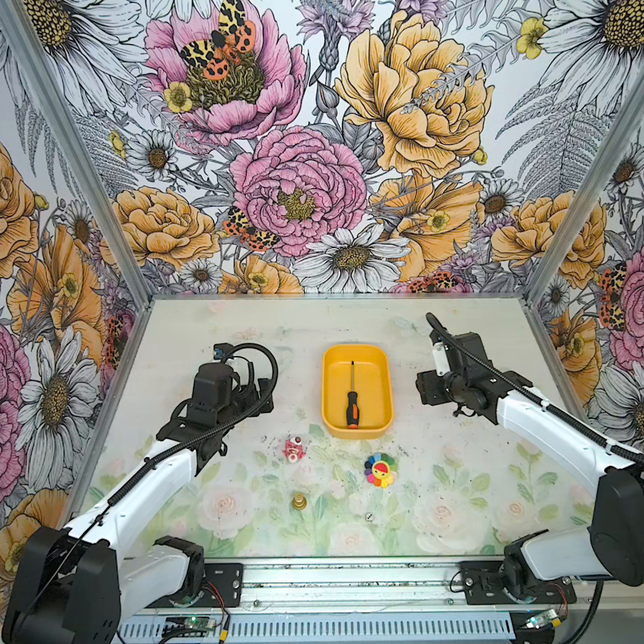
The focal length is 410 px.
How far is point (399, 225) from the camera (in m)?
1.09
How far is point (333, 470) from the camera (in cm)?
89.9
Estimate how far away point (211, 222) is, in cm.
108.3
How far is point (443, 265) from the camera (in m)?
1.20
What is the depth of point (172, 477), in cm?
54.6
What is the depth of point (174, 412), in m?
0.66
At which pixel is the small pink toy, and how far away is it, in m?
(294, 451), 0.880 m
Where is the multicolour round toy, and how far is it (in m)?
(380, 468), 0.880 m
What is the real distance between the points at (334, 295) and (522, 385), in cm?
74.8
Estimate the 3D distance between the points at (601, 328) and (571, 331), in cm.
11.6
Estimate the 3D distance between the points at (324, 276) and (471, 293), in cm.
47.3
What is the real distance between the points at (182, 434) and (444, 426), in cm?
62.3
